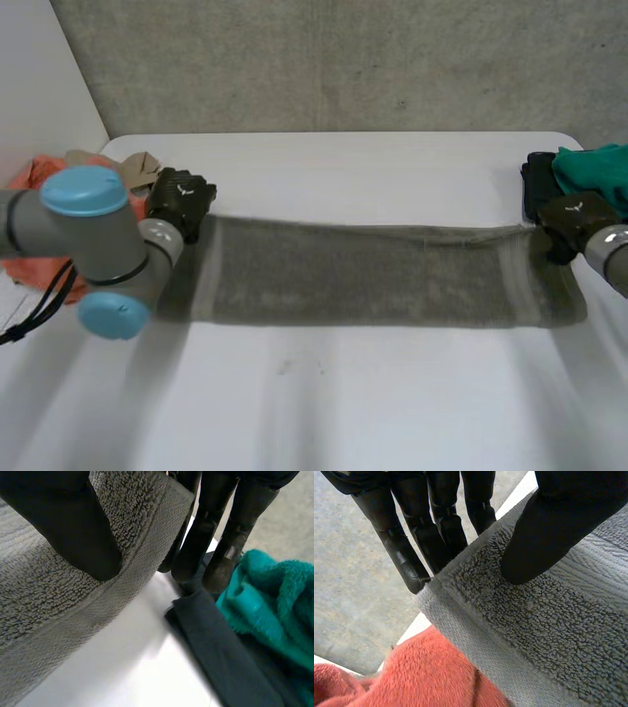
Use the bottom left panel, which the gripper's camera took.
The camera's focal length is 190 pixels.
Using depth, how far is the spot at pixel <182, 587> from the spot at pixel <308, 580>? The distance is about 0.130m.
Please give distance of the spot at pixel <208, 657> from the spot at pixel <215, 666>. About 0.010m, straight-line.
is the spot at pixel <182, 587> further away than 0.2m from cam Yes.
Figure out whether the spot at pixel <268, 588> or the spot at pixel <157, 658> is nearer the camera. The closer one is the spot at pixel <157, 658>.
How far away does the spot at pixel <208, 657> sit from the point where this was shot? I'd say 0.171m.
What's the range from the camera to the spot at pixel <308, 580>? Estimated at 0.151m.
Which of the spot at pixel <56, 678> and the spot at pixel <215, 666> is at the greater distance from the camera? The spot at pixel <215, 666> is farther.
